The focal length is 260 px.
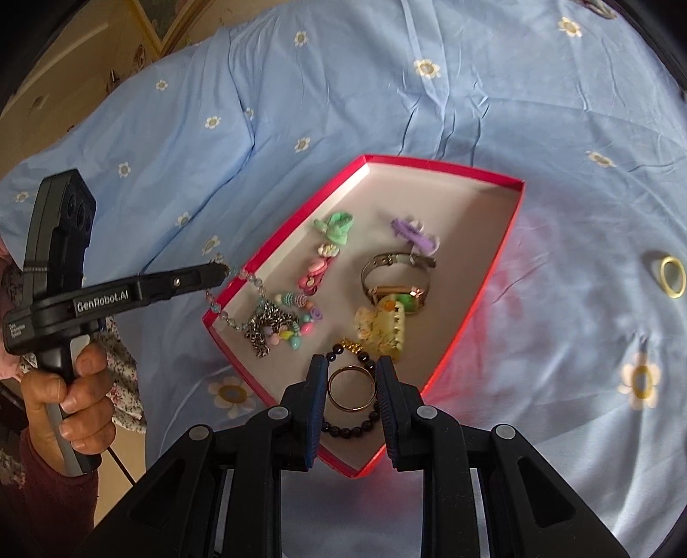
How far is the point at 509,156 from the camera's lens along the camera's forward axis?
259 mm

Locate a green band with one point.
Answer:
[337,227]

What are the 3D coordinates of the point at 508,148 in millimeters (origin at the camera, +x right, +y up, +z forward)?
(217, 199, 272)

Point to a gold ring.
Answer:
(351, 388)

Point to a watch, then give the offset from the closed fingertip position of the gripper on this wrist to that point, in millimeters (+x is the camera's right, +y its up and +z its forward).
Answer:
(395,274), offset (39, 53, 93)

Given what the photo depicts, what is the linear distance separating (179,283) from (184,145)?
69.4 cm

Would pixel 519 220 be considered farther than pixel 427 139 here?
No

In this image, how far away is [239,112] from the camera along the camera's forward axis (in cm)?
60.6

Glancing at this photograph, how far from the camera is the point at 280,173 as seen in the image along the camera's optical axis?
0.50 m

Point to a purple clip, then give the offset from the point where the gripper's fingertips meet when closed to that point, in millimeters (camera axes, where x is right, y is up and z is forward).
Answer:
(414,234), offset (56, 89, 91)

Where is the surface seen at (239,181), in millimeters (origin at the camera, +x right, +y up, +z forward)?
(-278, 287, 588)

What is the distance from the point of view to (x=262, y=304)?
24.8cm

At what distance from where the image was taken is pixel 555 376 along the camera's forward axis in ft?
0.41

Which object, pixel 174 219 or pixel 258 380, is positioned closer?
pixel 258 380

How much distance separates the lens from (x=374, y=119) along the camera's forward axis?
42.9 cm

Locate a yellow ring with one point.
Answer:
[672, 277]

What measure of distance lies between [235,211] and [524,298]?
0.50 metres

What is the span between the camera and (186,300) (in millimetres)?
359

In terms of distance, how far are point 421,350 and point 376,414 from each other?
0.05 m

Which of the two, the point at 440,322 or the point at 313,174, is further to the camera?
the point at 313,174

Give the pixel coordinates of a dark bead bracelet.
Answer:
[352,424]

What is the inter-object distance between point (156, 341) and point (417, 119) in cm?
58.5

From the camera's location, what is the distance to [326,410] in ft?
0.57
